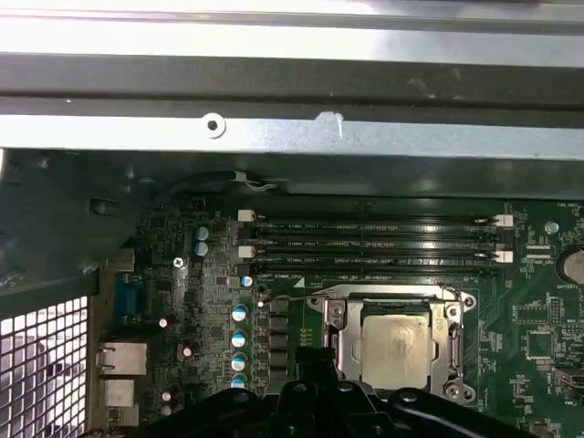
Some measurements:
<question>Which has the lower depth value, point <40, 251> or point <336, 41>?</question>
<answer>It's point <40, 251>.</answer>
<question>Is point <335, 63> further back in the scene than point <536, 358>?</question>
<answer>No.</answer>
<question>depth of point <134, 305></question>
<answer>About 20.9 centimetres.</answer>
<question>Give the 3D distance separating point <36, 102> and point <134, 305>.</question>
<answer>About 16.1 centimetres, straight-line.</answer>
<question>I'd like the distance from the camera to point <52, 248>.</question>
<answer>Roughly 11.9 centimetres from the viewpoint.</answer>
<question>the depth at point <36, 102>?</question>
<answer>It's about 7.0 centimetres away.</answer>
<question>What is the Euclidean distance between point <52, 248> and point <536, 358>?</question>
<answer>It comes to 26.2 centimetres.</answer>
